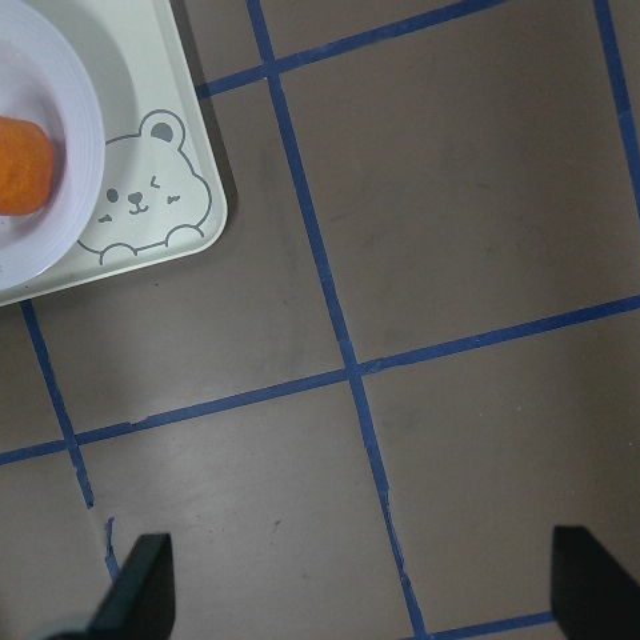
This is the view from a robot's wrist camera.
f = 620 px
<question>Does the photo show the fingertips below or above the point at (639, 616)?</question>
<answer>The fingertips appear above the point at (639, 616) in the photo.</answer>
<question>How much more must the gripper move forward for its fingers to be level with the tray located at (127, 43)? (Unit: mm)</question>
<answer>Moving straight along its axis, the tool tip reaches the level of the tray located at (127, 43) after 324 millimetres.</answer>
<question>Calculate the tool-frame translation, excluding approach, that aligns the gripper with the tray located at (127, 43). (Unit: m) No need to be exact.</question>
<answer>The in-plane displacement from the gripper axis to the tray located at (127, 43) amounts to 0.15 metres left and 0.24 metres up.</answer>
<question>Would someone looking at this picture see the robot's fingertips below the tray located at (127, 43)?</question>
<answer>Yes.</answer>
